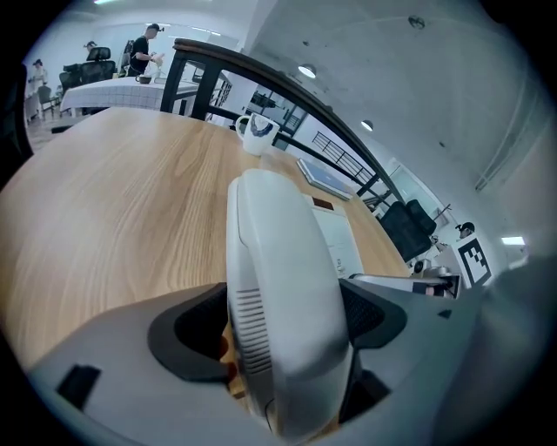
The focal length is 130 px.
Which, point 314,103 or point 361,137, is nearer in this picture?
point 314,103

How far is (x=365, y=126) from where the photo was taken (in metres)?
3.798

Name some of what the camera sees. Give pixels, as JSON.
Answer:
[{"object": "white handset", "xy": [279, 287]}]

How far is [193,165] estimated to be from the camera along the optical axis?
0.626 ft

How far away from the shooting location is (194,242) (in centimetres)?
12.4

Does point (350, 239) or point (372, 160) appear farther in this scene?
point (372, 160)

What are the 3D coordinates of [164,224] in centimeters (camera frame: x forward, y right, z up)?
(11.6, -12.4, -0.4)

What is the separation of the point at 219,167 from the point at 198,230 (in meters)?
0.141

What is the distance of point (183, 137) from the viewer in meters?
0.224

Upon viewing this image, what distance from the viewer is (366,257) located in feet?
0.946

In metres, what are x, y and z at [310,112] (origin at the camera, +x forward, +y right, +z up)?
(0.505, 0.143, 0.505)

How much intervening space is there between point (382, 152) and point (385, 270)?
617.1cm

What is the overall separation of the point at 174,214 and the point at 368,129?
6.114 m

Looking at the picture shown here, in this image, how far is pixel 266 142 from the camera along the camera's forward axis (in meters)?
0.305

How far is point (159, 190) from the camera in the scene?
0.133 meters

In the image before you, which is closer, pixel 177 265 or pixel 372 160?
pixel 177 265

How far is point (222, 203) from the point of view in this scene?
0.576ft

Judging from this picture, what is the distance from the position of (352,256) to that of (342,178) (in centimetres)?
598.1
